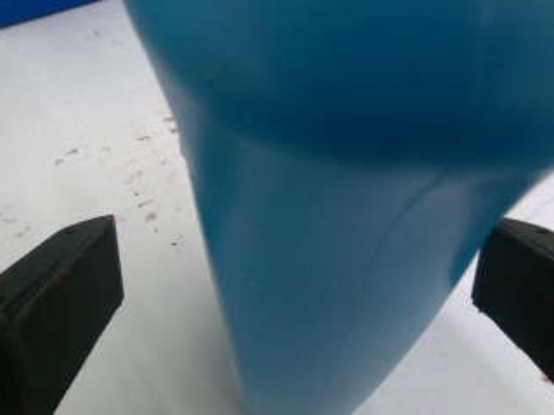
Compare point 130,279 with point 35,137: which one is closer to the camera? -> point 130,279
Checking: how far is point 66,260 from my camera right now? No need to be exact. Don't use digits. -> seventy millimetres
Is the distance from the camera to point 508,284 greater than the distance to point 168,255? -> nope
